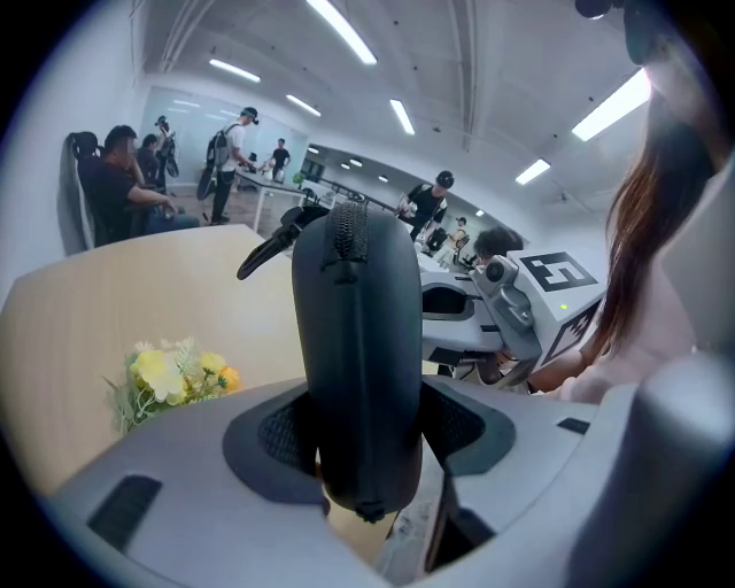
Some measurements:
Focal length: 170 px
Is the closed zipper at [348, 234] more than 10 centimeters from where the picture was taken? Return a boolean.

False

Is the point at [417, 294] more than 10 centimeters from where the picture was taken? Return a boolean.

False

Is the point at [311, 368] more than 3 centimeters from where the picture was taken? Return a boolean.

True

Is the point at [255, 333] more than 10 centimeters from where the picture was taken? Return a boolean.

True

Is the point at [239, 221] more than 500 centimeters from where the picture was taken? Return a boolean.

False

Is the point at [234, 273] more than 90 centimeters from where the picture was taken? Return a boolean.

False

